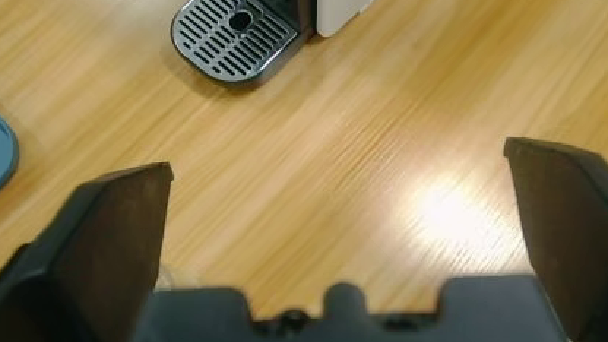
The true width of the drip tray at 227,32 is 0.084 m.
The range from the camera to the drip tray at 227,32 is 0.342 m.
